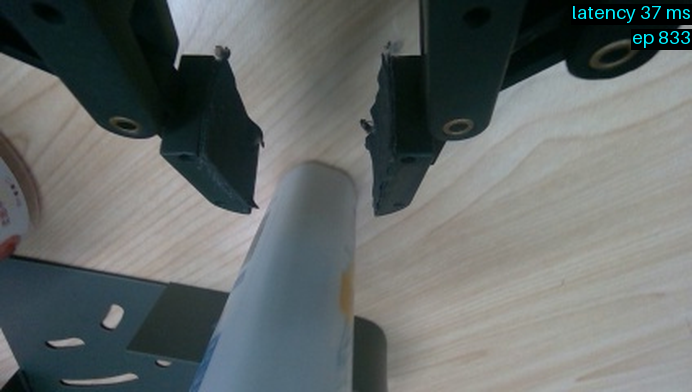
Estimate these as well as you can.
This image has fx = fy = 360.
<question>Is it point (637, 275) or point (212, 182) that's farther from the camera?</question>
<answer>Point (637, 275)</answer>
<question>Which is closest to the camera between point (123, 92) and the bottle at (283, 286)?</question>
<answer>Point (123, 92)</answer>
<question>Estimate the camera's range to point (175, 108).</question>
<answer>About 7.5cm</answer>
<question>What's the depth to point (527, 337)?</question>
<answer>About 19.3cm</answer>
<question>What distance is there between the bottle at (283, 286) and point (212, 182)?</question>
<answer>About 3.2cm</answer>
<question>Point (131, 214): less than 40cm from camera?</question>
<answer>Yes</answer>
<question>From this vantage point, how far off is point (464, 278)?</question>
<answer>About 17.2cm</answer>
